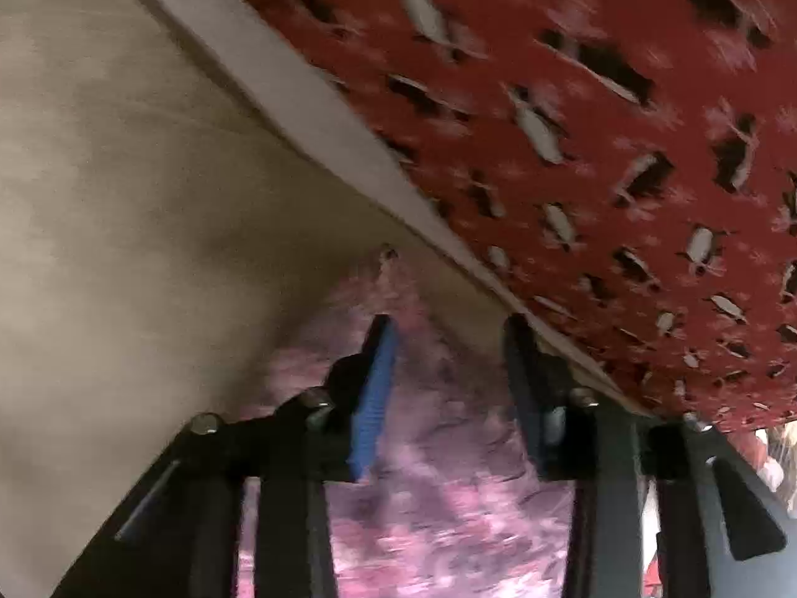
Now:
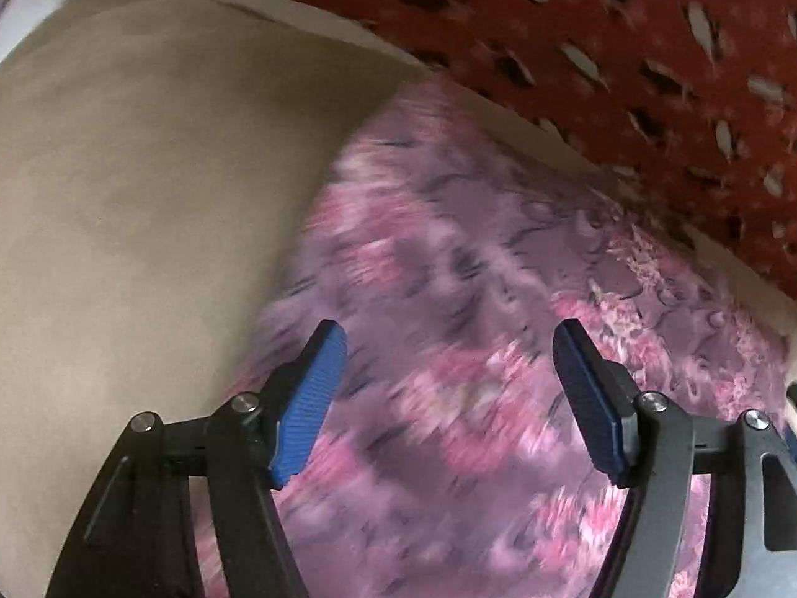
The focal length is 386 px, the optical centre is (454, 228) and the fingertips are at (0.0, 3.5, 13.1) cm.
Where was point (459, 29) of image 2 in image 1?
[445, 143]
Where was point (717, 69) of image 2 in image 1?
[692, 279]
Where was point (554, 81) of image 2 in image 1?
[522, 226]
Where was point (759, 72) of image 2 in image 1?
[730, 293]
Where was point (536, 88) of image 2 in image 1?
[501, 222]
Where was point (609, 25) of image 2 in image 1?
[609, 210]
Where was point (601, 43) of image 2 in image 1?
[592, 220]
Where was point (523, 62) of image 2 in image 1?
[498, 199]
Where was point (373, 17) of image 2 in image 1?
[347, 80]
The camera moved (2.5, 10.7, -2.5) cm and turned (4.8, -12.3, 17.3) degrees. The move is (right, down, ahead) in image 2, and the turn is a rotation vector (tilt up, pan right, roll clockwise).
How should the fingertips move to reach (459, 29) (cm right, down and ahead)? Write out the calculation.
In image 1: (445, 143)
Lens distortion: too large to triangulate
Estimated depth ≈ 24.9 cm
Right of the camera ≈ 0.4 cm
Down from the camera ≈ -14.2 cm
Offset = (right, down, depth) − fingertips = (0.4, -14.2, 24.9) − (0.0, 3.5, 13.1) = (0.4, -17.7, 11.8) cm
Between the fingers? no
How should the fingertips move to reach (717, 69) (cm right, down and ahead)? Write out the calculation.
In image 1: (692, 279)
Lens distortion: too large to triangulate
Estimated depth ≈ 20.6 cm
Right of the camera ≈ 18.5 cm
Down from the camera ≈ -11.1 cm
Offset = (right, down, depth) − fingertips = (18.5, -11.1, 20.6) − (0.0, 3.5, 13.1) = (18.5, -14.6, 7.5) cm
Between the fingers? no
